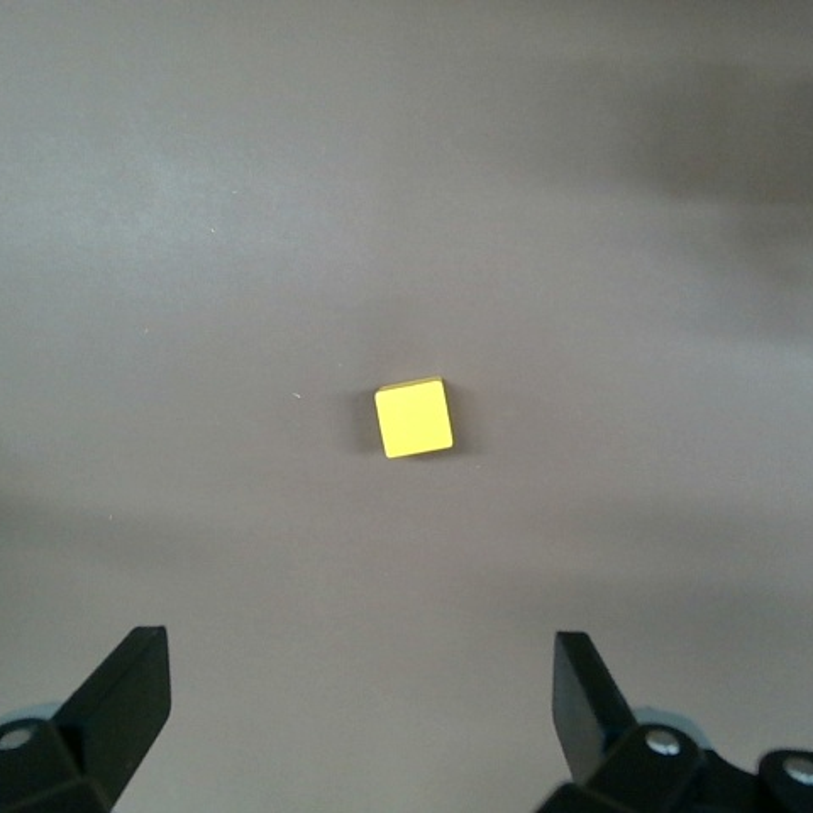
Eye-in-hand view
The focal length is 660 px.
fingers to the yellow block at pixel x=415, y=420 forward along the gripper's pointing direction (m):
0.314
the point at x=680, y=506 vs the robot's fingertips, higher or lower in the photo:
higher
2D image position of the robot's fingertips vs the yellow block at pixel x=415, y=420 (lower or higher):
lower
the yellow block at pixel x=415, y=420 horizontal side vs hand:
right
